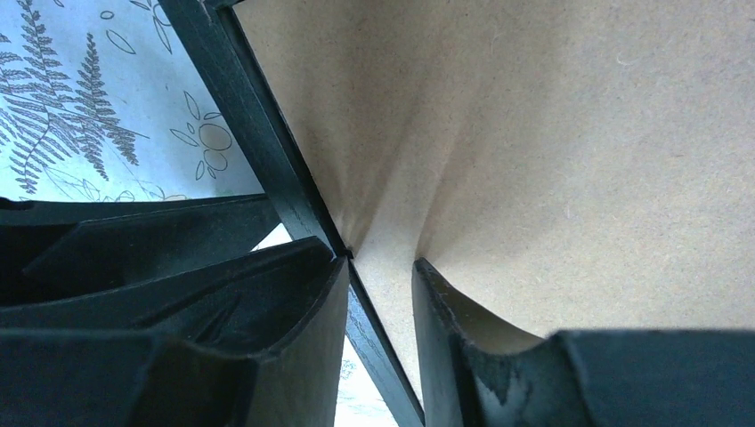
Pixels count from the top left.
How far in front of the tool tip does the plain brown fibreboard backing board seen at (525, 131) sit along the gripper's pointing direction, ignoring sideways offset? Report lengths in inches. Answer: Close to 0.4 inches.
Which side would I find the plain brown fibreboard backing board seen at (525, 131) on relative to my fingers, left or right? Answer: The plain brown fibreboard backing board seen at (525, 131)? right.
